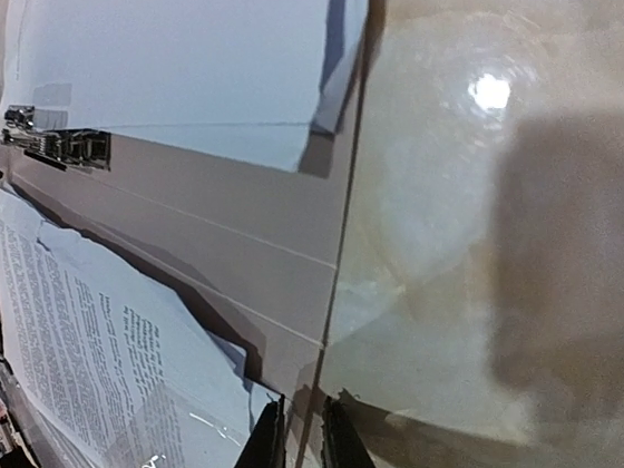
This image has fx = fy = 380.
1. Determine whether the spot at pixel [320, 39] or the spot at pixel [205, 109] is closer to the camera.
The spot at pixel [320, 39].
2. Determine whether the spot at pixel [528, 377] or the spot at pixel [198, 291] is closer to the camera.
The spot at pixel [528, 377].
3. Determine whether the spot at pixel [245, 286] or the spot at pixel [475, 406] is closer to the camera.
The spot at pixel [475, 406].
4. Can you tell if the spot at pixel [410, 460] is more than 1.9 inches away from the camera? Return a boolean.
True
